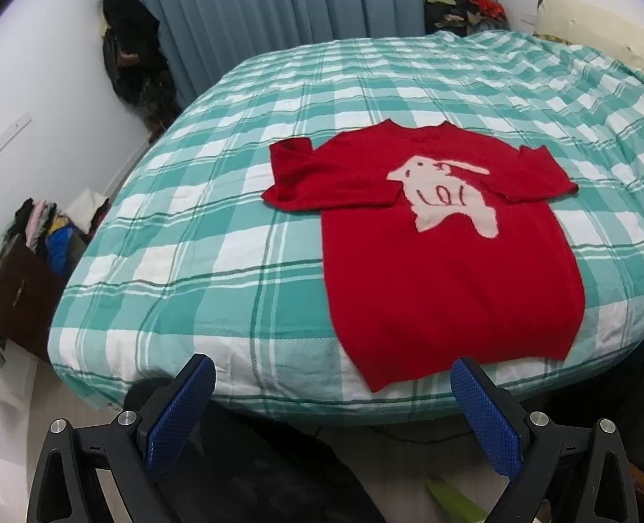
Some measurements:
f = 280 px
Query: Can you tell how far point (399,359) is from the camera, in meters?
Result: Somewhere near 0.26 m.
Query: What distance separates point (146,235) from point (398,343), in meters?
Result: Straight line: 0.48 m.
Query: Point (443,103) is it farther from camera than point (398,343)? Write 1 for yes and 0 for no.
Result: 1
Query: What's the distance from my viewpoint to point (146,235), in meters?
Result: Maybe 0.47 m.
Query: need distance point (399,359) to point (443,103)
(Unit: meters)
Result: approx 0.63 m
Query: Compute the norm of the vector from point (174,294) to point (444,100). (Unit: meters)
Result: I'd say 0.74 m.
